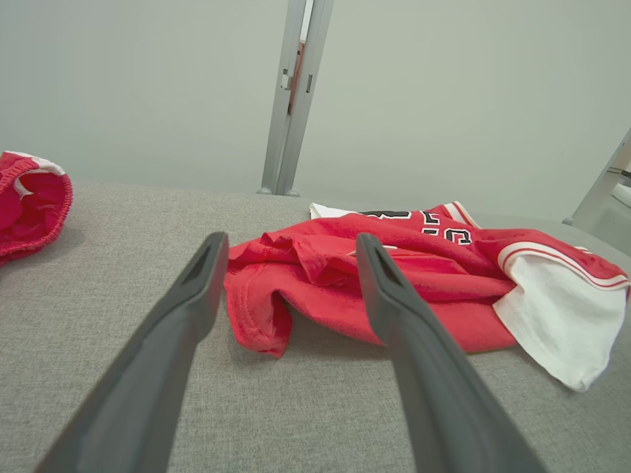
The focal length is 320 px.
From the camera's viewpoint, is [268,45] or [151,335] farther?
[268,45]

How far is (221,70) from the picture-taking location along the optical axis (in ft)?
1.947

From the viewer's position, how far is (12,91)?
506 millimetres

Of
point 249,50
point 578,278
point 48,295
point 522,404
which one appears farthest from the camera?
point 249,50

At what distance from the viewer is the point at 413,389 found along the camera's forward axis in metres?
0.070

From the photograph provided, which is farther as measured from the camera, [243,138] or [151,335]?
[243,138]

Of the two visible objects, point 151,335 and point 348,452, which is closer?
point 151,335

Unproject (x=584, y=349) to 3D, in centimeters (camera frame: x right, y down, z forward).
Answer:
(21.7, 9.2, 27.6)

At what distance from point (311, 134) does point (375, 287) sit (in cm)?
67.6

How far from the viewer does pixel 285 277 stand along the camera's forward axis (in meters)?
0.224

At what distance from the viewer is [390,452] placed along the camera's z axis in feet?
0.628

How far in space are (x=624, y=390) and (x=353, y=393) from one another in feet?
0.798

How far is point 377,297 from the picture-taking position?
0.087m

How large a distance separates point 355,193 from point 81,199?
625mm

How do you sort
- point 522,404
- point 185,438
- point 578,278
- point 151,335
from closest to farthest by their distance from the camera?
point 151,335, point 185,438, point 522,404, point 578,278

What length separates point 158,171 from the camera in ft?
2.170

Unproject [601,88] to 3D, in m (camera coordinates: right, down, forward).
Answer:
(0.744, -0.386, 0.865)

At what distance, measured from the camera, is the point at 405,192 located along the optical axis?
2.855 feet

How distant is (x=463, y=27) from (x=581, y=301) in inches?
24.90

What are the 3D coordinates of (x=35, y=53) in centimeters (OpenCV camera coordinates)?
(-49.0, -32.3, 48.9)

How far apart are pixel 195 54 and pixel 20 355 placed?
0.573 metres

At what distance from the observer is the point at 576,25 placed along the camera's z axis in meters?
0.747

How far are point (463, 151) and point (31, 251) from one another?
35.14 inches
